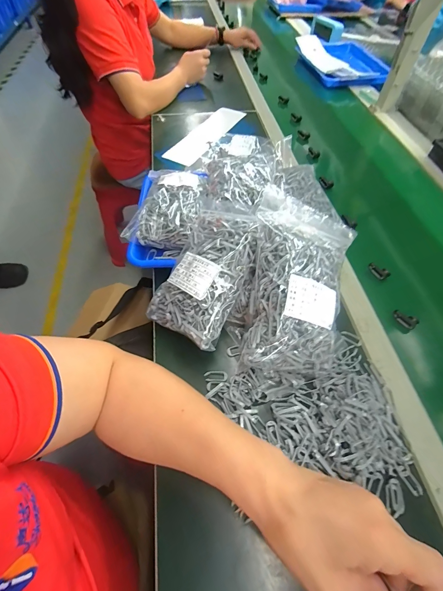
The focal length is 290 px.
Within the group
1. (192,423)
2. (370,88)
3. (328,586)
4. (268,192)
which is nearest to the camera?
(328,586)

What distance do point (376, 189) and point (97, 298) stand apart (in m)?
0.942

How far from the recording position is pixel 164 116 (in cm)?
79.2

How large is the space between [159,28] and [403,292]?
1.240 m

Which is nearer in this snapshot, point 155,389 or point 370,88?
point 155,389

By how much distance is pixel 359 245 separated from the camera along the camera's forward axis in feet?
3.513

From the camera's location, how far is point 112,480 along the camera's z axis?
535mm

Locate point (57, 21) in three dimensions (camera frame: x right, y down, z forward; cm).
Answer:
(-41.3, -68.9, 71.8)

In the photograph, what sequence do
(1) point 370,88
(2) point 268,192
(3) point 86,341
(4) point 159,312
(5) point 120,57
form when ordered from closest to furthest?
(3) point 86,341, (4) point 159,312, (2) point 268,192, (5) point 120,57, (1) point 370,88

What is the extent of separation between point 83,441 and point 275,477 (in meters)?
0.504

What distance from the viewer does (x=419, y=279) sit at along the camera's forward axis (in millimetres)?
919

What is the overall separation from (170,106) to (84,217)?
0.977 m

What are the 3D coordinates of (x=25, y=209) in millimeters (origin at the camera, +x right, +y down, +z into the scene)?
(-1273, -562, 1856)

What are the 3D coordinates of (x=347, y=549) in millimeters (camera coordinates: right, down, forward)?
(91, 182, 205)

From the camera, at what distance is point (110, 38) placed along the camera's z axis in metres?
0.679

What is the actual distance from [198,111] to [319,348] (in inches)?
30.57

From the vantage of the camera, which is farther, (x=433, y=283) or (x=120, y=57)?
(x=433, y=283)

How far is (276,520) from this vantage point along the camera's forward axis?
8.73 inches

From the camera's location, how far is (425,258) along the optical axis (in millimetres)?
895

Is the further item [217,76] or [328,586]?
[217,76]

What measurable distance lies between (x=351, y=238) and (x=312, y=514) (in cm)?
35.1

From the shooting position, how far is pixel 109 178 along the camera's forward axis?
3.647 ft

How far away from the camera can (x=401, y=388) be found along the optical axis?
0.375 m
